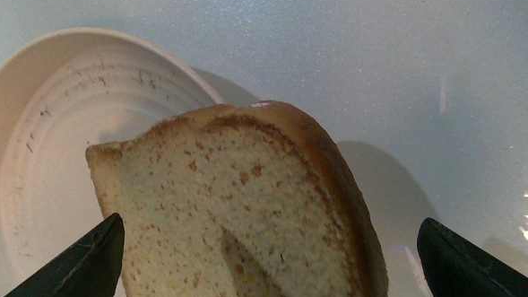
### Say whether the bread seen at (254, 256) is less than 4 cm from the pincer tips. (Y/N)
Y

